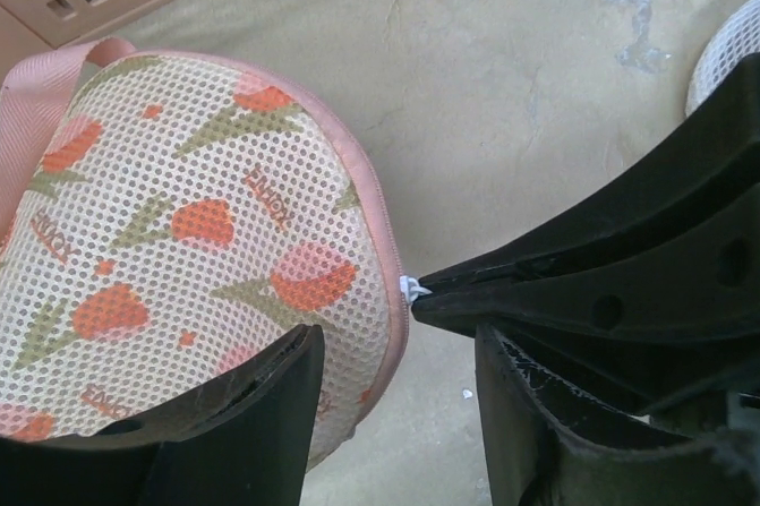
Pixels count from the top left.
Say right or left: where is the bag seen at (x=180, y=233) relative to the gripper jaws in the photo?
Left
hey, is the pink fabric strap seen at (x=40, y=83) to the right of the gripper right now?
No
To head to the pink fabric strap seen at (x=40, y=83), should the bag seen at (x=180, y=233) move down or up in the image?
Up
